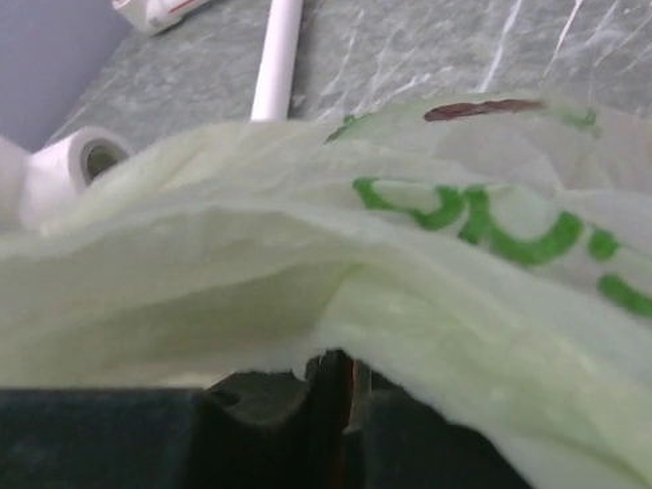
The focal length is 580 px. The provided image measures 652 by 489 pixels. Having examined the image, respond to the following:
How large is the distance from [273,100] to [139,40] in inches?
12.03

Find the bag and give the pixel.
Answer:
(373,295)

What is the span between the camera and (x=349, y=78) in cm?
41.2

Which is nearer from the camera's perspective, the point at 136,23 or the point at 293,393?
the point at 293,393

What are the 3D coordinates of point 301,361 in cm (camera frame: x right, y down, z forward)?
(-0.4, 1.8, 9.2)

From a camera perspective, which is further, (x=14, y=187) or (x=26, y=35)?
(x=26, y=35)

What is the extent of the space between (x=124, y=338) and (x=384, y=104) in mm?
308

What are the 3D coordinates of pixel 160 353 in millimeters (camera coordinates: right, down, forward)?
(-27, 18, 100)

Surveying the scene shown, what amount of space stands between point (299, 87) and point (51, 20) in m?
0.36

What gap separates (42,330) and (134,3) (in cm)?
55.9

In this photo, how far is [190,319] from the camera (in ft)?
0.32

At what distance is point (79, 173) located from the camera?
0.21 m

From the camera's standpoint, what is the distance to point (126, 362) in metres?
0.10

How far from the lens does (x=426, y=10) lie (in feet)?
1.32

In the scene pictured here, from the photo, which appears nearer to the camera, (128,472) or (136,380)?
(128,472)

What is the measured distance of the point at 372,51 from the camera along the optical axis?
1.353 feet

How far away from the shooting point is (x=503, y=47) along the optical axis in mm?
346

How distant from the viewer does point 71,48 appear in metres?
0.66
